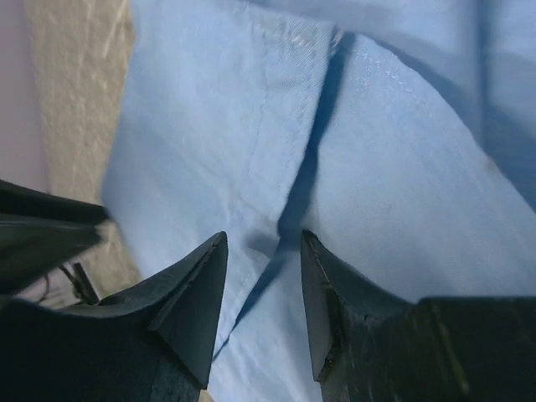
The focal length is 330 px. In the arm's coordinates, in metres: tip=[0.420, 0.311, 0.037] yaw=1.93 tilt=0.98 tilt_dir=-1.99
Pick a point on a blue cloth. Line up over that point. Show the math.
Blue cloth: pixel (386, 140)
Where the gripper would land: (263, 239)
Gap right in the picture ≈ 0.053 m
Gap up in the picture ≈ 0.046 m
Picture right, in the arm's axes = (cos(yaw), sin(yaw)) = (cos(1.93), sin(1.93)) = (-0.352, 0.936)
Picture up, in the arm's axes = (-sin(yaw), cos(yaw)) = (-0.936, -0.352)
Move = gap right × picture right + gap up × picture up = 0.053 × (-0.352, 0.936) + 0.046 × (-0.936, -0.352) = (-0.062, 0.033) m
New position = tip + move = (0.420, 0.311) + (-0.062, 0.033) = (0.358, 0.344) m
Distance to move = √((-0.062)² + 0.033²) = 0.070 m
Already lined up (within 0.02 m)? 0.070 ≥ 0.02, so no
